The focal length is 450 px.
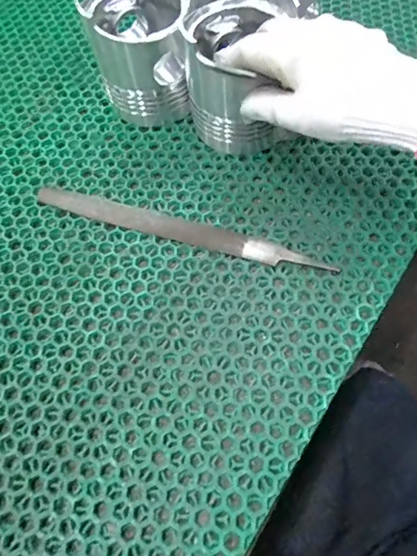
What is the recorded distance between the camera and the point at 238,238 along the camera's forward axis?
34.1 cm

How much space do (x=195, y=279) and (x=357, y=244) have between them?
124 millimetres

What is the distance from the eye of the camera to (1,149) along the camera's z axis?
0.402m

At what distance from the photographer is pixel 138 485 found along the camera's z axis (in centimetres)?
27.5

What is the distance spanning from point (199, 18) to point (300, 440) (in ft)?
0.990

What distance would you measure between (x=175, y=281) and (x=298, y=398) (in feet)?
0.390

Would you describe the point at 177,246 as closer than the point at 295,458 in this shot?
No

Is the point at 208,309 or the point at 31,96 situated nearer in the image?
the point at 208,309

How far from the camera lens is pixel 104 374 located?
30.6 centimetres

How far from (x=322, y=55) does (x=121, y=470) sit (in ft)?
0.951

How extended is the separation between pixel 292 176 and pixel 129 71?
15.6 cm

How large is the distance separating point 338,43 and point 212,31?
107 mm

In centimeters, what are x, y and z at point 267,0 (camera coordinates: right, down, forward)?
(4.4, -20.6, 33.5)

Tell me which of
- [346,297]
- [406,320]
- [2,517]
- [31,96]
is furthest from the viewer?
[406,320]

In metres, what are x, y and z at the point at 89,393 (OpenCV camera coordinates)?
(-0.078, 0.076, 0.301)

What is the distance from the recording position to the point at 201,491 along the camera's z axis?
0.886ft

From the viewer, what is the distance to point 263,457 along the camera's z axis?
0.904 feet

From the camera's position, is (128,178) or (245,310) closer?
(245,310)

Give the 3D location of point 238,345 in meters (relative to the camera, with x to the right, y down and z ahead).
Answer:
(0.020, 0.046, 0.309)

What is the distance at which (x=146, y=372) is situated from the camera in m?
0.305

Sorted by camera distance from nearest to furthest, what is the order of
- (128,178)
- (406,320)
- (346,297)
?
(346,297)
(128,178)
(406,320)

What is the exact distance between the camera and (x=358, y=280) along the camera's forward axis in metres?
0.323

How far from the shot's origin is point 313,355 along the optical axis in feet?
0.991
